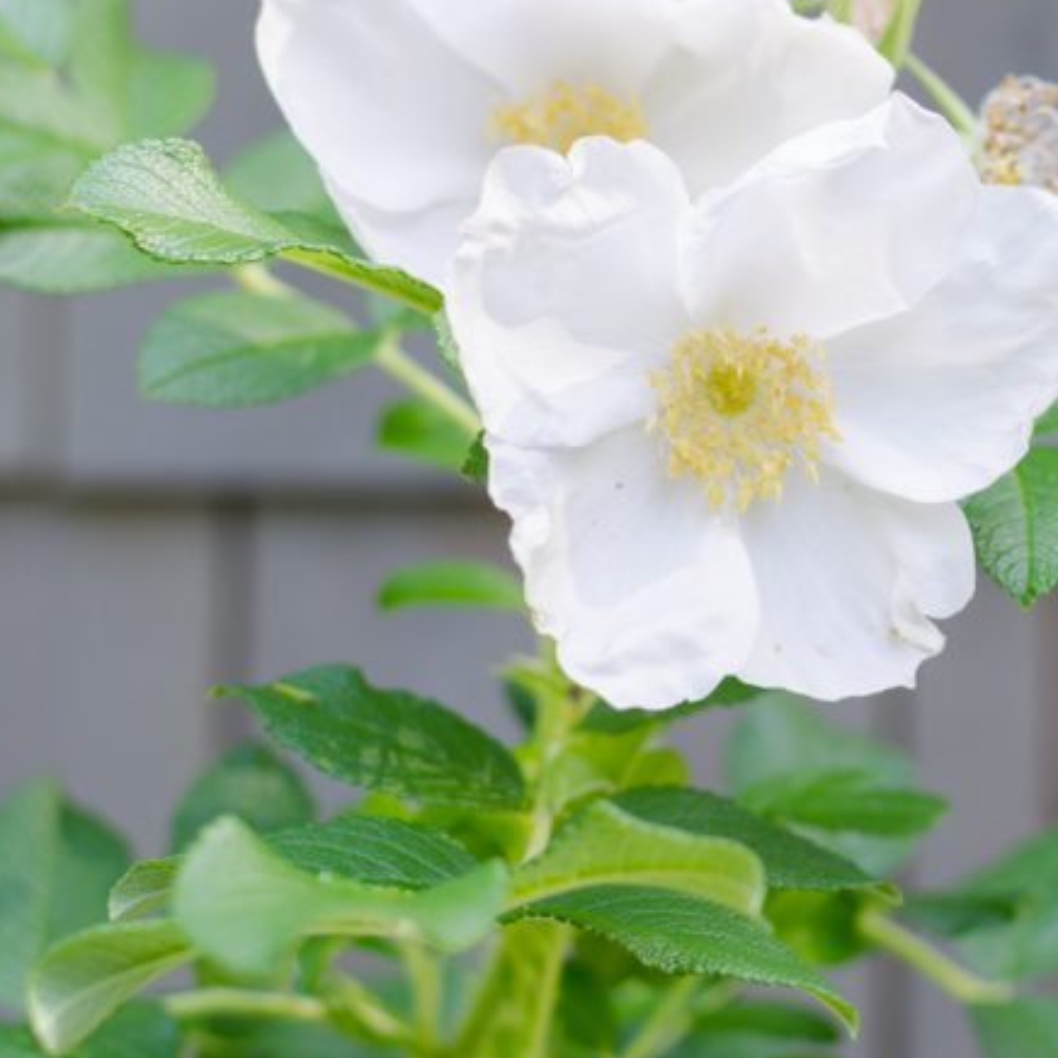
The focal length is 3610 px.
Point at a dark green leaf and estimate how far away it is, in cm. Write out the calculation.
Location: (384, 738)
Edge pixels: (231, 685), (520, 787)
Size in pixels = √((520 − 231)² + (787 − 685)²) = 306 px
True size ≈ 3.9 cm
Depth = focal length × true size / size in pixels = 3610 × 3.9 / 306 = 46.0 cm
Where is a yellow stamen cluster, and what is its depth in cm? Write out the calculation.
Location: (741, 413)
Edge pixels: (653, 430), (828, 389)
Size in pixels = √((828 − 653)² + (430 − 389)²) = 180 px
True size ≈ 2.2 cm
Depth = focal length × true size / size in pixels = 3610 × 2.2 / 180 = 44.1 cm
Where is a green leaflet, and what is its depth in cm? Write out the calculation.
Location: (685, 937)
Edge pixels: (513, 906), (850, 1003)
Size in pixels = √((850 − 513)² + (1003 − 906)²) = 351 px
True size ≈ 4.0 cm
Depth = focal length × true size / size in pixels = 3610 × 4.0 / 351 = 41.1 cm
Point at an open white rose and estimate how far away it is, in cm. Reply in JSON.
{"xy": [763, 396], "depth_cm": 44.4}
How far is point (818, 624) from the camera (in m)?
0.439
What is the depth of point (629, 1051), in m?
0.526
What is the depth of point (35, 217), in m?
0.507
